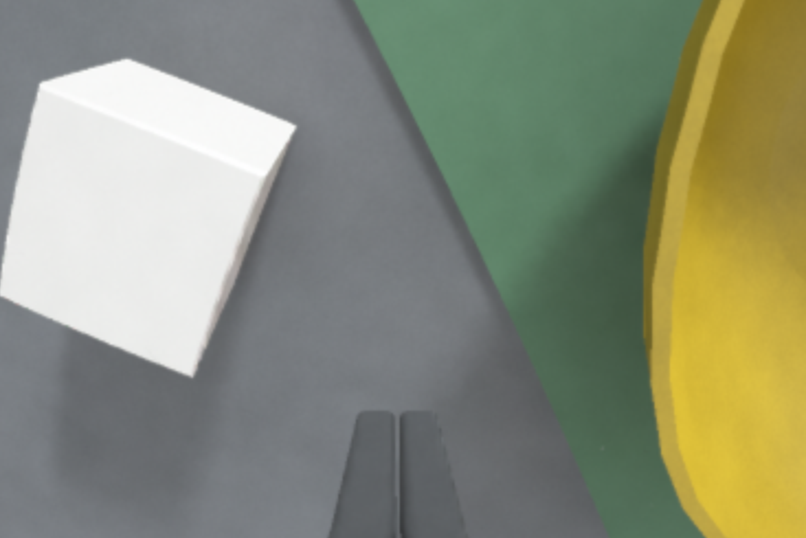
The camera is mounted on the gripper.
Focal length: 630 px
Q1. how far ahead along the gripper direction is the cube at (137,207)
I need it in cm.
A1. ~1.5 cm

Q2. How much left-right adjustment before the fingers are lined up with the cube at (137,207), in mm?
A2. Left: 39 mm

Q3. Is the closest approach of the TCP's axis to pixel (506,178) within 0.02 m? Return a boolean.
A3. False

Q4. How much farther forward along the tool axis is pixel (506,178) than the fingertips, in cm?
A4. ~5.4 cm

